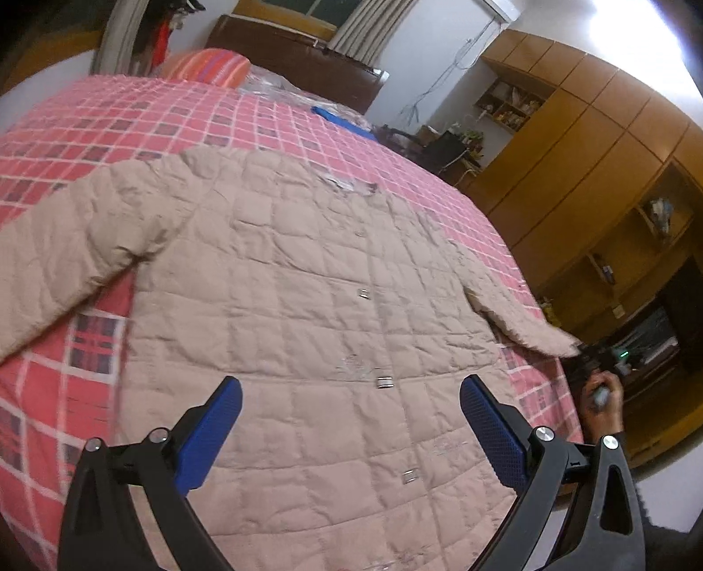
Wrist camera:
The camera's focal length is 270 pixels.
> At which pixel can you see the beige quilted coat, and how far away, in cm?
[306, 281], 25 centimeters
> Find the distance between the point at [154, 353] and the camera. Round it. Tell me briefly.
Around 14 centimeters.
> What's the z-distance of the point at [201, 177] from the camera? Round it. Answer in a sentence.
It's 25 centimeters away.
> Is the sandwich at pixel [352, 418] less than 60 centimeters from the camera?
I can't answer that: there isn't a sandwich in the photo.
